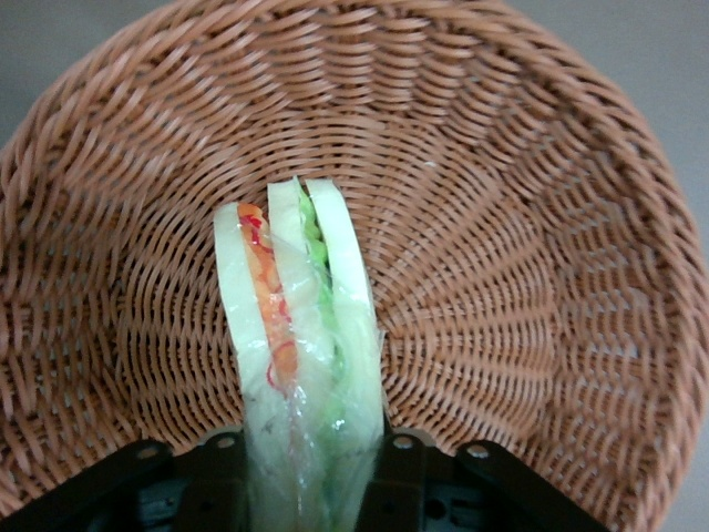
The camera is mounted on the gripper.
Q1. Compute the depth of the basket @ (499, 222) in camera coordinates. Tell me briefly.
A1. Roughly 20.2 cm.

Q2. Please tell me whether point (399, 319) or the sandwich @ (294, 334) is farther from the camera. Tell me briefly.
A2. Point (399, 319).

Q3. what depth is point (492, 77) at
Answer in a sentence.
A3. I'd say 17.0 cm.

